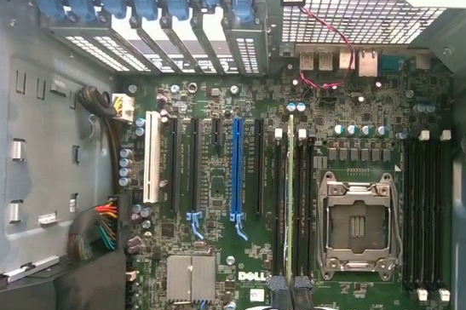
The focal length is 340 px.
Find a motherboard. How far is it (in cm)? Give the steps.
Pixel: (260, 179)
Edge pixels: (132, 197), (448, 198)
Apparent size = sqrt((448 - 132)**2 + (198 - 197)**2) = 316 px
Real size ~ 30.4 cm
Depth = focal length * real size / apparent size = 340 * 30.4 / 316 = 32.7 cm
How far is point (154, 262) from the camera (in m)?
0.323
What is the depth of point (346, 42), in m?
0.287
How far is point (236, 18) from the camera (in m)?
0.218
